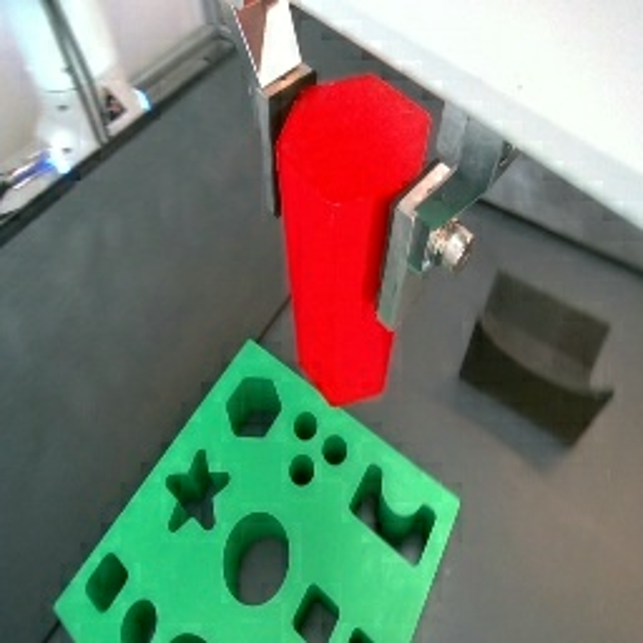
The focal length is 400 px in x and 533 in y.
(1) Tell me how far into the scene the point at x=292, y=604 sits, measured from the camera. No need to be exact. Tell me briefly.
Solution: 11 inches from the camera.
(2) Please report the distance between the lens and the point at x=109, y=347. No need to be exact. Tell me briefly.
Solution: 14 inches from the camera.
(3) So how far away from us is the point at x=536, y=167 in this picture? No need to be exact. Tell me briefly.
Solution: That's 21 inches.
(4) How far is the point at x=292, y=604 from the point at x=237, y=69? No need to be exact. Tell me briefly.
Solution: Just about 17 inches.
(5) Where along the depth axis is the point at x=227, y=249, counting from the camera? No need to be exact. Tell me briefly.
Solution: That's 18 inches.
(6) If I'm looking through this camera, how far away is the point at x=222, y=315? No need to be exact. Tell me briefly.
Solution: I'd estimate 17 inches.
